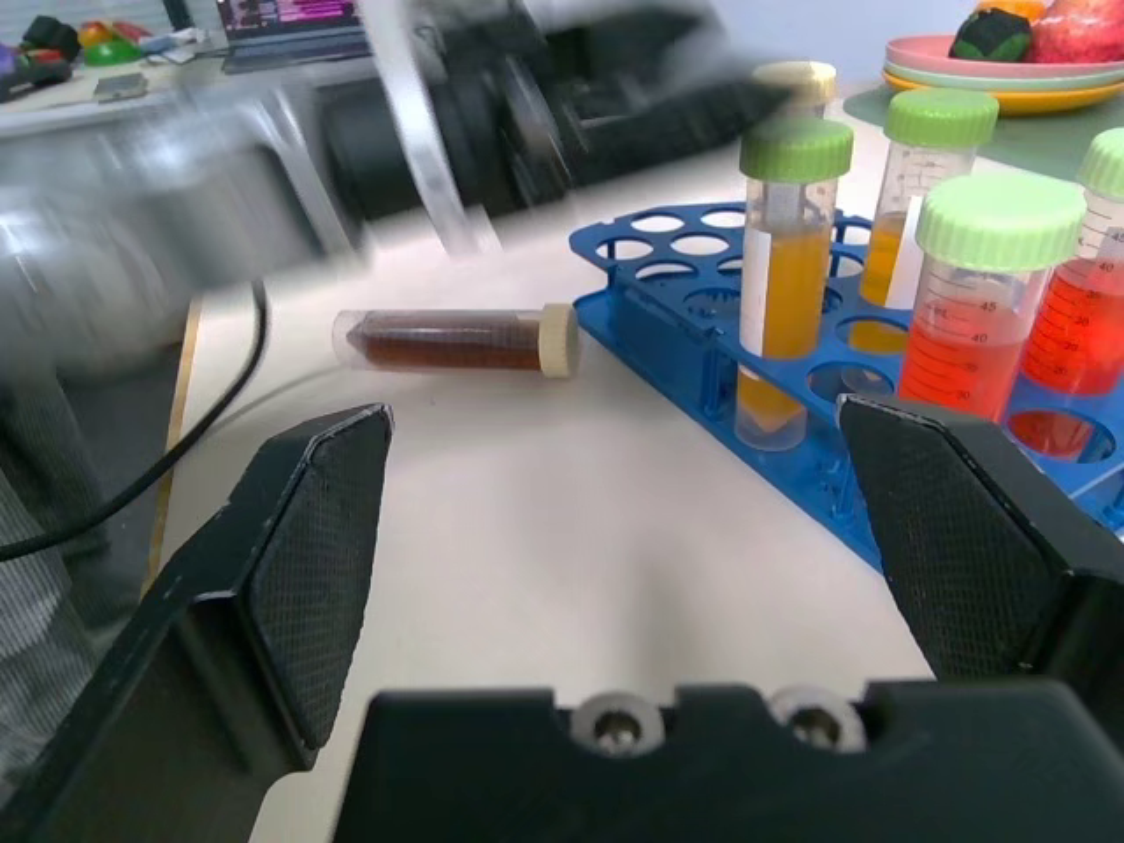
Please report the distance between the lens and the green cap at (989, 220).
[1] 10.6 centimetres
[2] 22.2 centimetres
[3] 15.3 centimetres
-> 3
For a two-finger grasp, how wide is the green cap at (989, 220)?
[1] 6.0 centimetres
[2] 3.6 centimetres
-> 2
